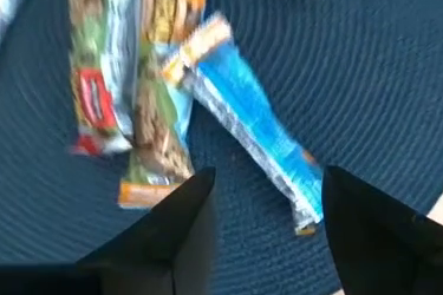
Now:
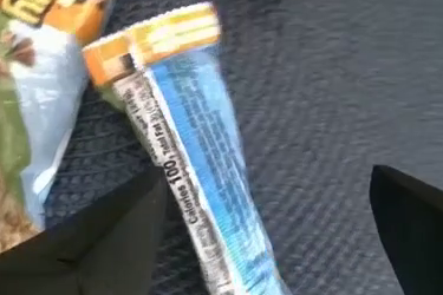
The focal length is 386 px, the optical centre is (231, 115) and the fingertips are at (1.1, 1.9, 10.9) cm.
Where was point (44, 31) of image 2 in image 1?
[172, 47]
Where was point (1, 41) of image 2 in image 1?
[152, 57]
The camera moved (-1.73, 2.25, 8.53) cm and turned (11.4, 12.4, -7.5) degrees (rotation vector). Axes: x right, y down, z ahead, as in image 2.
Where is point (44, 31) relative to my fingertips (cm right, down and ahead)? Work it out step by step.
Same point in image 1: (172, 47)
Lens distortion: small
With the camera's turn undone = (172, 47) rotated by (-11.4, -12.4, 7.5) degrees = (89, 110)
Disparity in y = 110 − 31 = 79 px
Pixels from centre = 110 − 115 = -5 px
Depth = (focal length × move down − pixels from centre × move ahead) / disparity = (386 × 2.25 − (-5) × 8.53) / 79 = (868.5 − (-42.65)) / 79 = 911.15 / 79 = 11.5 cm
Right of the camera = (x − centre x) × depth / focal length = (44 − 231) × 11.5 / 386 = -5.6 cm
Down from the camera = (y − centre y) × depth / focal length = (31 − 115) × 11.5 / 386 = -2.5 cm
From the fingertips = (right, down, depth) − fingertips = (-5.6, -2.5, 11.5) − (1.1, 1.9, 10.9) = (-6.7, -4.4, 0.6) cm
Would the fingertips close on that exact spot? no
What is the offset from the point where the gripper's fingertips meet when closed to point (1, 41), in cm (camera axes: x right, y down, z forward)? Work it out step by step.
Same point in image 1: (152, 57)
Lens distortion: small
With the camera's turn undone = (152, 57) rotated by (-11.4, -12.4, 7.5) degrees = (65, 117)
Disparity in y = 117 − 41 = 76 px
Pixels from centre = 117 − 115 = 2 px
Depth = (focal length × move down − pixels from centre × move ahead) / disparity = (386 × 2.25 − 2 × 8.53) / 76 = (868.5 − 17.06) / 76 = 851.44 / 76 = 11.2 cm
Right of the camera = (x − centre x) × depth / focal length = (1 − 231) × 11.2 / 386 = -6.7 cm
Down from the camera = (y − centre y) × depth / focal length = (41 − 115) × 11.2 / 386 = -2.1 cm
From the fingertips = (right, down, depth) − fingertips = (-6.7, -2.1, 11.2) − (1.1, 1.9, 10.9) = (-7.8, -4.0, 0.3) cm
Would the fingertips close on that exact spot? no
